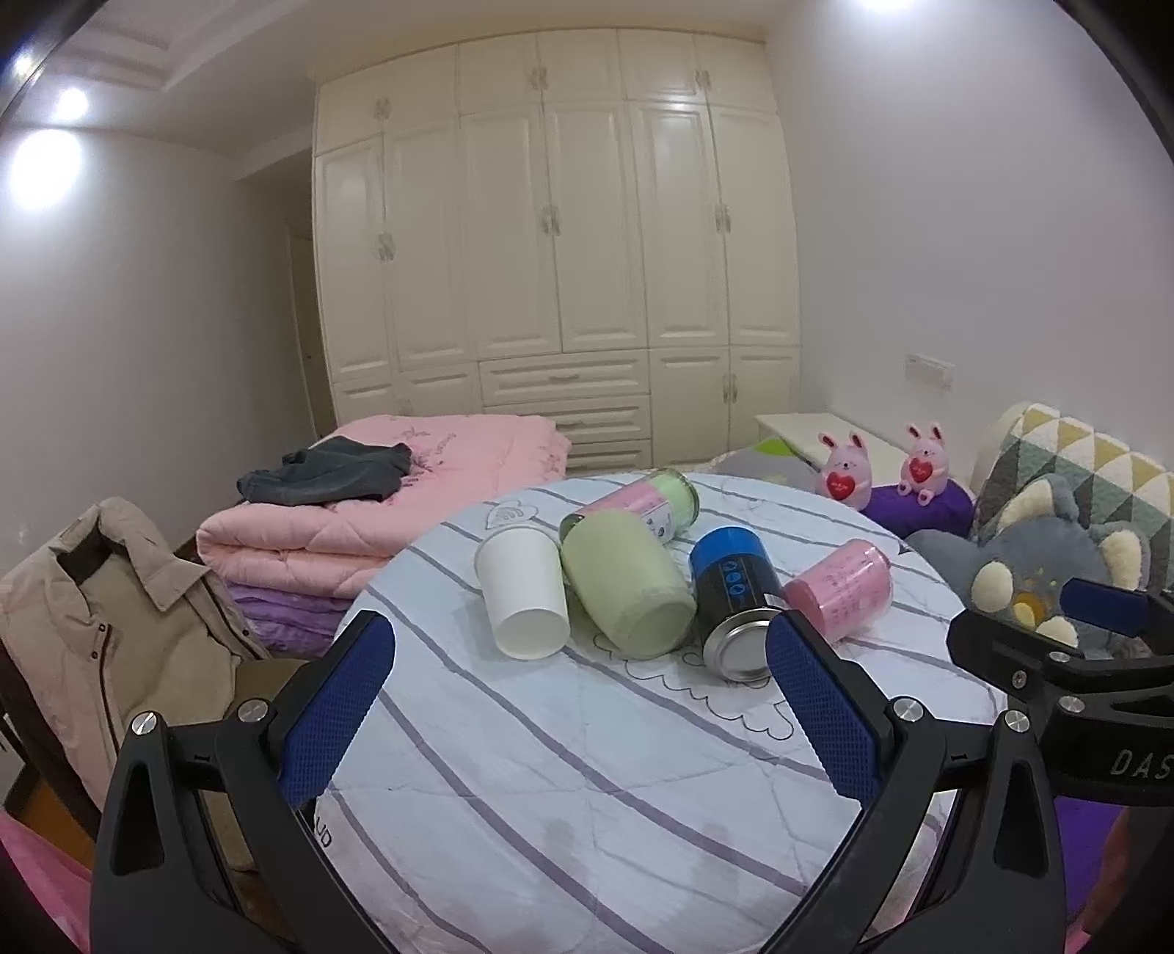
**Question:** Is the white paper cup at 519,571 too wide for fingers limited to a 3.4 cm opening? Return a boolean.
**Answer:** True

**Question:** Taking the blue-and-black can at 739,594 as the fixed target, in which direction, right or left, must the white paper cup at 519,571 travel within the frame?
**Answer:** Right.

